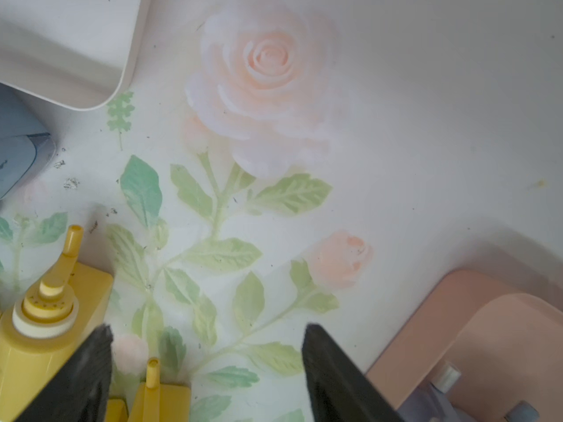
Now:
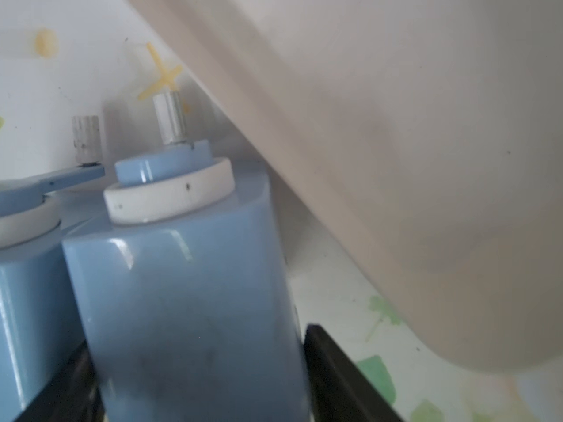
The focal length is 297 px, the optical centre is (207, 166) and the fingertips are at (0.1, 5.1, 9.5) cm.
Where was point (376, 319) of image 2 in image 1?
[118, 133]
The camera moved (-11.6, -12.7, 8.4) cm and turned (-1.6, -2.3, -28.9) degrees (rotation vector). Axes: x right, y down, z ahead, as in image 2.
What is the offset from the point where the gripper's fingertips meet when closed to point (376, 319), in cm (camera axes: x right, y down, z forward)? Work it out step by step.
In image 1: (118, 133)
Lens distortion: small
Corrected for the turn = (118, 133) rotated by (1.6, 2.3, 28.9) degrees = (159, 89)
Disparity in y = 89 - 319 = -230 px
Pixels from centre = 89 - 166 = -77 px
Depth = (focal length × move down - pixels from centre × move ahead) / disparity = (297 × (-12.7) - (-77) × 8.4) / (-230) = (-3771.9 - (-646.8)) / (-230) = -3125.1 / (-230) = 13.6 cm
Right of the camera ≈ 7.8 cm
Down from the camera ≈ 6.5 cm
From the fingertips = (right, down, depth) - fingertips = (7.8, 6.5, 13.6) - (0.1, 5.1, 9.5) = (7.7, 1.4, 4.1) cm
Between the fingers? no
